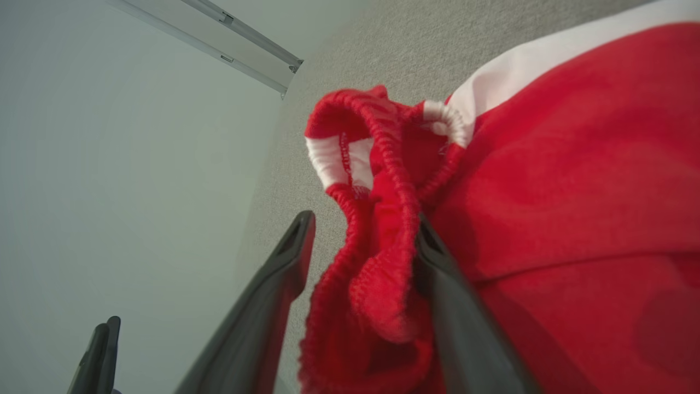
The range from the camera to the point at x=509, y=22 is 11.8 centimeters.
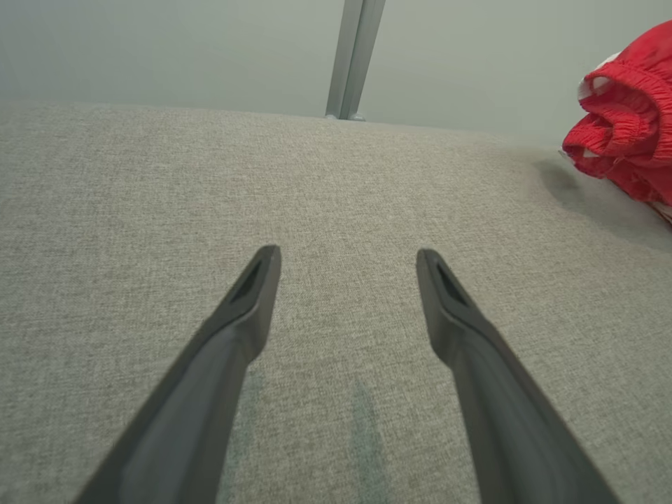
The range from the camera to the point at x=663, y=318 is 20.1 centimeters.
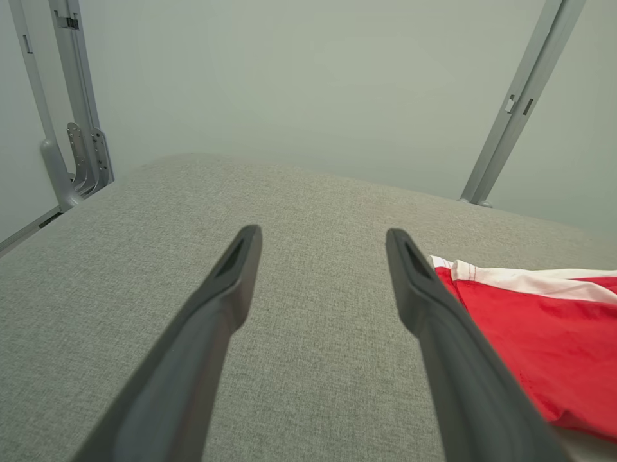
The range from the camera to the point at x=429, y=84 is 60.2 centimeters.
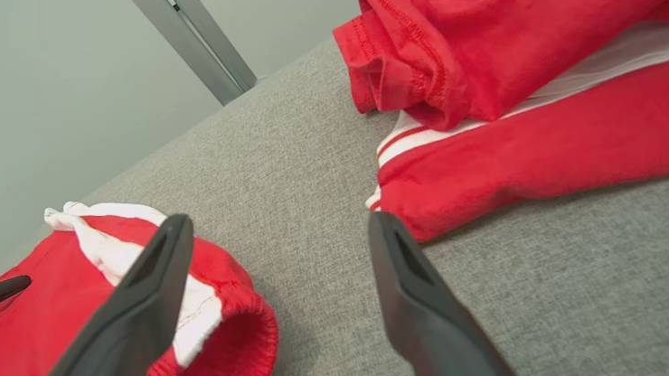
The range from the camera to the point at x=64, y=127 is 61.9 centimeters.
